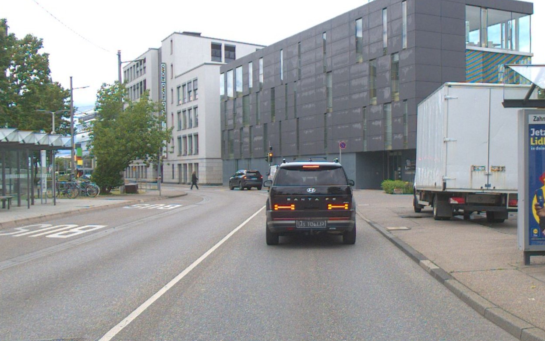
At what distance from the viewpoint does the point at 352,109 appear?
54.6 metres

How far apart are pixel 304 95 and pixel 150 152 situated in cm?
2077

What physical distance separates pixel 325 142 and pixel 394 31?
1297cm

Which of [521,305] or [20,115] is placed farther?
[20,115]

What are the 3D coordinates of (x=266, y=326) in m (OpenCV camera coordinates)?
(-0.06, 1.50, 7.14)

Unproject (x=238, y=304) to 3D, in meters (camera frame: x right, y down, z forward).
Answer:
(-0.40, 1.49, 8.29)

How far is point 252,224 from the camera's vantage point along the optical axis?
20.6 m

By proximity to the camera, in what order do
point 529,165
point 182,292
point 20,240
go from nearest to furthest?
point 182,292 → point 529,165 → point 20,240

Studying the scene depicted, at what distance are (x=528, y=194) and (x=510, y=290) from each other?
7.77 ft

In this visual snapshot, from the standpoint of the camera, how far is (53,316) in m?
8.02

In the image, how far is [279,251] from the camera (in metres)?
13.6

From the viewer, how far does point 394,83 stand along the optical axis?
4944 cm

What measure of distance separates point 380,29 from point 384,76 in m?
3.28

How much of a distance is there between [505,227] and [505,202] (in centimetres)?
71

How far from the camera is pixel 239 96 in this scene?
78.9m

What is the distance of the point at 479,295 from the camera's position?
8.31 metres

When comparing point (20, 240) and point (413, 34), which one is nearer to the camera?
point (20, 240)

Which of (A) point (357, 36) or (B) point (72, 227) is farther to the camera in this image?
(A) point (357, 36)

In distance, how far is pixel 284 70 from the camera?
66.6 metres

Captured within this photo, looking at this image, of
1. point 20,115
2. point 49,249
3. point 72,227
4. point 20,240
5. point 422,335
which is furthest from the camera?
point 20,115

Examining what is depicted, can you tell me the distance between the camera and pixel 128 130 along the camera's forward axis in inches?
1728

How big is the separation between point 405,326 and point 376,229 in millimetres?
10803

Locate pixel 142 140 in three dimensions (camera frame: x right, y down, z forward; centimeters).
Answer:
(-805, -179, 4439)
